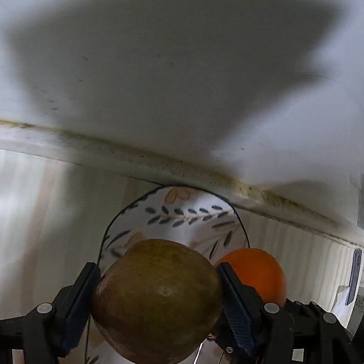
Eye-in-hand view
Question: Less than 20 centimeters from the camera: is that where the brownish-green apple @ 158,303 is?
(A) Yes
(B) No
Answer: A

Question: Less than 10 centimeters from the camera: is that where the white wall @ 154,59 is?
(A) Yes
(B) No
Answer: A

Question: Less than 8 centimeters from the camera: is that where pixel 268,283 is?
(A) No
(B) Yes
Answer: A

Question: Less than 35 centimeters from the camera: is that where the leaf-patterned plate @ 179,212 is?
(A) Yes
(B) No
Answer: A

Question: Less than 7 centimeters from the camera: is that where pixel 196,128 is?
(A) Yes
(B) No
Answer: B

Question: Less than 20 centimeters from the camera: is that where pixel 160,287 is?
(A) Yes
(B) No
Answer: A

